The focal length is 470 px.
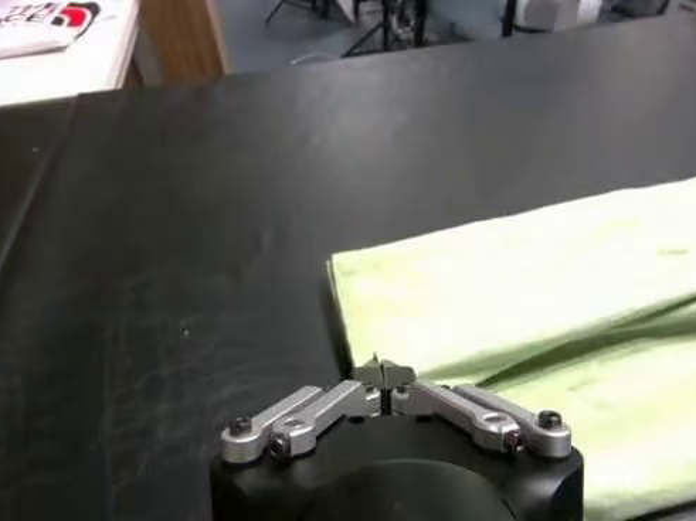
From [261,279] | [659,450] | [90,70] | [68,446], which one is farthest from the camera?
[90,70]

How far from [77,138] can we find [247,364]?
0.340 m

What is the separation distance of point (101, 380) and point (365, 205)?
213 millimetres

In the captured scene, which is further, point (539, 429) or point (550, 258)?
point (550, 258)

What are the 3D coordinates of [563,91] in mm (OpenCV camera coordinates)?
(228, -179, 483)

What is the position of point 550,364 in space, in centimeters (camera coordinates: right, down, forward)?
(11.3, 5.8, 25.4)

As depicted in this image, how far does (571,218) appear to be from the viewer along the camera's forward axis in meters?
0.321

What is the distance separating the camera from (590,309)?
25.9 cm

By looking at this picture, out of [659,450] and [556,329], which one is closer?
[659,450]

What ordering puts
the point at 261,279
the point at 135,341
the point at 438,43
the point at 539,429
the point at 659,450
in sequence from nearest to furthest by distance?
1. the point at 539,429
2. the point at 659,450
3. the point at 135,341
4. the point at 261,279
5. the point at 438,43

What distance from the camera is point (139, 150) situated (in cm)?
44.1

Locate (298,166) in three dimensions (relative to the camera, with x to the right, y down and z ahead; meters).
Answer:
(-0.043, -0.082, 0.409)

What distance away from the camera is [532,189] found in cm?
37.0

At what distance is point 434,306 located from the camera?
0.277 metres

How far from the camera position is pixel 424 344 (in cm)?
26.8

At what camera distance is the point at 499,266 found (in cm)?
29.7

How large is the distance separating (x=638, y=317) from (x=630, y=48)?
0.449 meters

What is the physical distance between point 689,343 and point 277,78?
46.9 centimetres

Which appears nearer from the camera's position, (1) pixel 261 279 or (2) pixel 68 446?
(2) pixel 68 446

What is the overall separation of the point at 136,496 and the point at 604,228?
318 millimetres

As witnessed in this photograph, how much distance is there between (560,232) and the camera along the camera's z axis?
31.2cm

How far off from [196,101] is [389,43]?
7.081ft

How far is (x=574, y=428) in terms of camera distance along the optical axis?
0.220 meters
